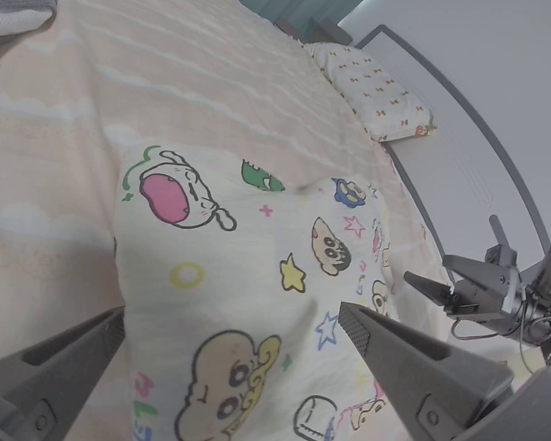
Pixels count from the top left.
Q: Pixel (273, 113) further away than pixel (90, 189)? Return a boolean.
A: True
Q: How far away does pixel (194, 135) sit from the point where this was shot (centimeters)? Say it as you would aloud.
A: Sixteen centimetres
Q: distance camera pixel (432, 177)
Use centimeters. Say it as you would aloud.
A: Eighty-nine centimetres
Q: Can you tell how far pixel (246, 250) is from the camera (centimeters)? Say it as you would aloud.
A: Ten centimetres
